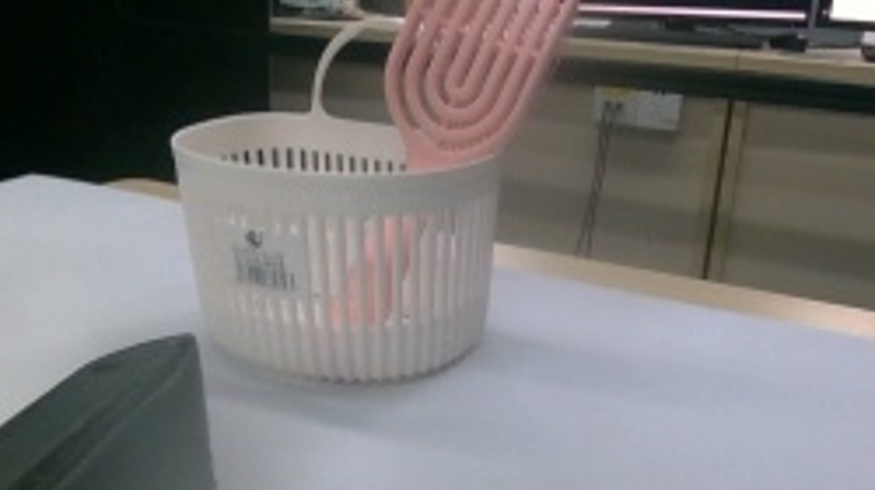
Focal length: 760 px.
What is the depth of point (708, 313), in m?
0.439
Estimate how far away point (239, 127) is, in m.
0.411
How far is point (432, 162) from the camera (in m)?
0.358
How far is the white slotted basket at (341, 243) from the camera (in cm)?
34.3
